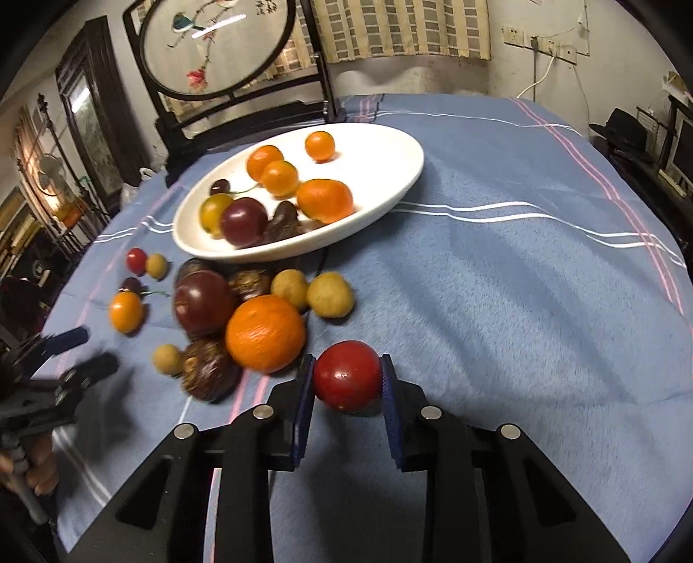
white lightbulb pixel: no white lightbulb in this image
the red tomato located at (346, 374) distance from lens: 100 mm
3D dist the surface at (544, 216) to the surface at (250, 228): 228 mm
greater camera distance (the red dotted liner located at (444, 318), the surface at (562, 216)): not in this picture
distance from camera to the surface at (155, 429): 127 mm
